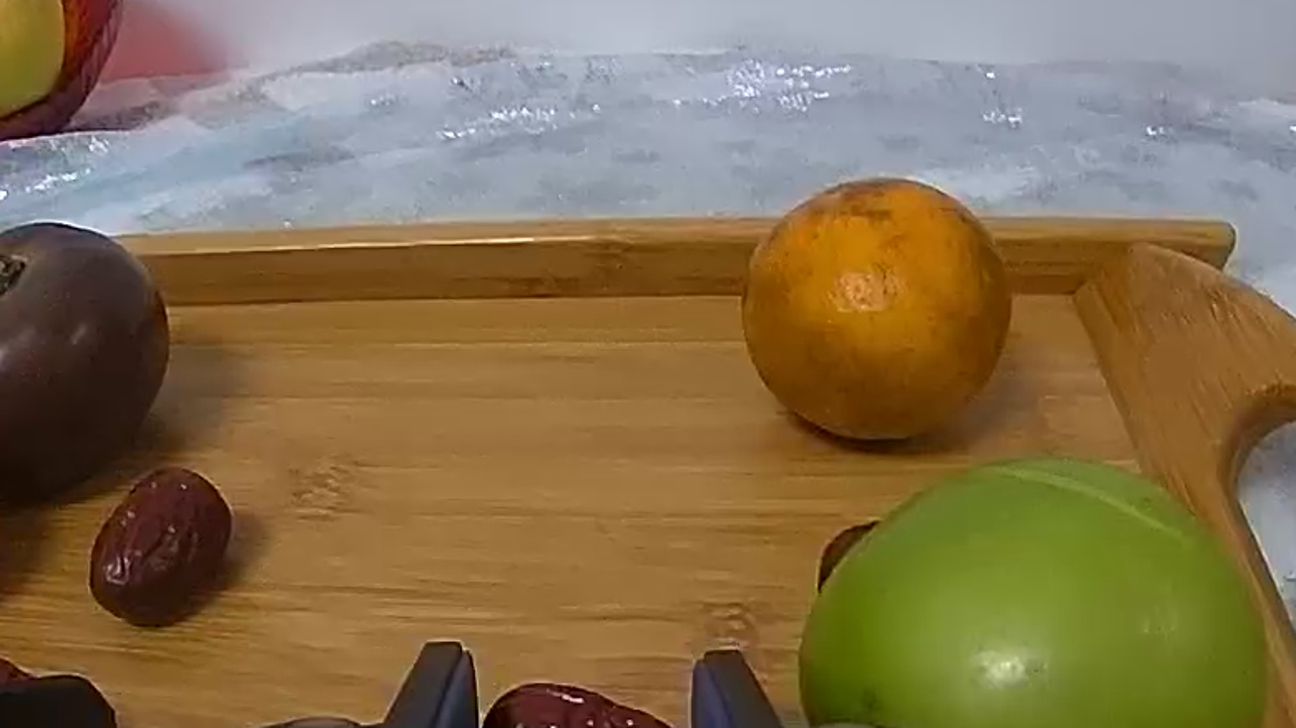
On a centred gripper, which side is a bumper pad against the tangerine located at 881,300 least needed, right or left?
=> left
If the dark purple fruit located at 32,353 and the green apple swapped places, which one would move leftward in the picture, the green apple or the dark purple fruit located at 32,353?
=> the green apple
Asked which side of the tangerine located at 881,300 the dark purple fruit located at 32,353 is on, which answer would be the truth, left or right?
=> left
If a fog effect that thickens with distance were added to this image, which of the dark purple fruit located at 32,353 or the green apple would stay more clearly visible?
=> the green apple
